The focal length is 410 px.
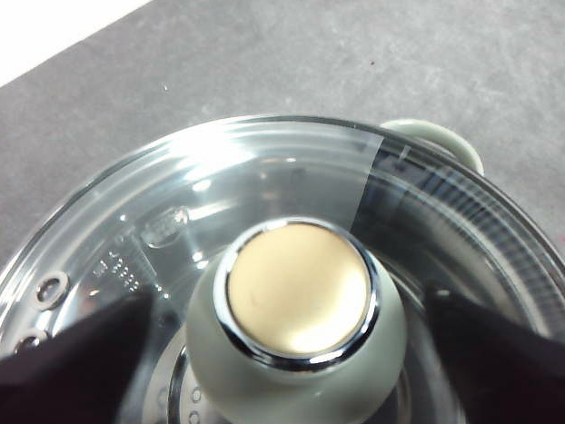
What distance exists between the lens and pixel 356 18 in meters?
0.507

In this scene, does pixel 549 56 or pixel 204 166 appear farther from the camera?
pixel 549 56

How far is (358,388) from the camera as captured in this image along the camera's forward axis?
11.9 centimetres

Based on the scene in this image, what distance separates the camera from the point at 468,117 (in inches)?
16.28

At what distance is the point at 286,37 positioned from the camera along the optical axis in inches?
19.19

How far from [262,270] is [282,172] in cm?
11.1

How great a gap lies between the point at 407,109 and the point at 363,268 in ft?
1.116

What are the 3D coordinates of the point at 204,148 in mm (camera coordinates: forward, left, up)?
(217, 41, 33)

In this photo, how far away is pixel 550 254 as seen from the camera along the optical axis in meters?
0.184

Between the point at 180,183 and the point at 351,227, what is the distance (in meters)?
0.096

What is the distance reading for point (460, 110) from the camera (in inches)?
16.47

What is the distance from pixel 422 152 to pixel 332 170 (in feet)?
0.156

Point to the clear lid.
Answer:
(173,195)

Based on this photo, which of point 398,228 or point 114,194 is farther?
point 398,228

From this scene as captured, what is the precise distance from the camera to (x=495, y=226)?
0.655 ft

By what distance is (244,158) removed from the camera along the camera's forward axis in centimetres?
22.1

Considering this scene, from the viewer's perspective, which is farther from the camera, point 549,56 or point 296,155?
point 549,56

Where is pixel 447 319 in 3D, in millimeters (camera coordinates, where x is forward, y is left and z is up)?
(114, -46, -30)
